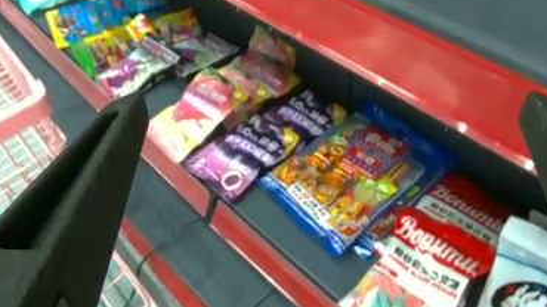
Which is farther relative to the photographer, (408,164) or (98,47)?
(98,47)

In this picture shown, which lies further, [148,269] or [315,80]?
[148,269]

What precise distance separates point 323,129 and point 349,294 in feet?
0.923

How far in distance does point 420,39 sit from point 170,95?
2.216 feet

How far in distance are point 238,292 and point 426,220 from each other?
564 mm

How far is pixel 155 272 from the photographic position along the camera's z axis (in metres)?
1.105

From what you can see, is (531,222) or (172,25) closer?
(531,222)

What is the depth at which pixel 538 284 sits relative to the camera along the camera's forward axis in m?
0.537

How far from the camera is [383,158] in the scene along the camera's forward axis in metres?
0.688

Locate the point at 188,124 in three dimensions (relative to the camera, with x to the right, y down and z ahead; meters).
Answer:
(-0.135, -0.046, 0.787)

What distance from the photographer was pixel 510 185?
25.83 inches

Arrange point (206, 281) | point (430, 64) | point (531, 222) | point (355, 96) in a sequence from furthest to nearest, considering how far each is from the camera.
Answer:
point (206, 281) > point (355, 96) > point (531, 222) > point (430, 64)

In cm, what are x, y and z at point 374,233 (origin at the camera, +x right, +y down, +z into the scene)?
(13.1, 10.4, 62.4)

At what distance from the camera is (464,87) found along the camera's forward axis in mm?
237

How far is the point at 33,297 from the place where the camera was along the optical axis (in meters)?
0.074

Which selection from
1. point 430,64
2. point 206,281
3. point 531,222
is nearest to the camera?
point 430,64

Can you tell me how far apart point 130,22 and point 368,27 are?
0.842 metres

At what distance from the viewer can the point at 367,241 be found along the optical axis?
62.8 cm

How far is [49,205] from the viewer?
0.091m

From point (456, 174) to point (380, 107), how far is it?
15.4cm

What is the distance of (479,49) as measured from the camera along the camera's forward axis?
234 mm

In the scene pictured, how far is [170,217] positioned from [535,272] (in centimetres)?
84.1

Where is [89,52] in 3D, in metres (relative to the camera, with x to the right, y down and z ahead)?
(-0.345, -0.191, 0.919)
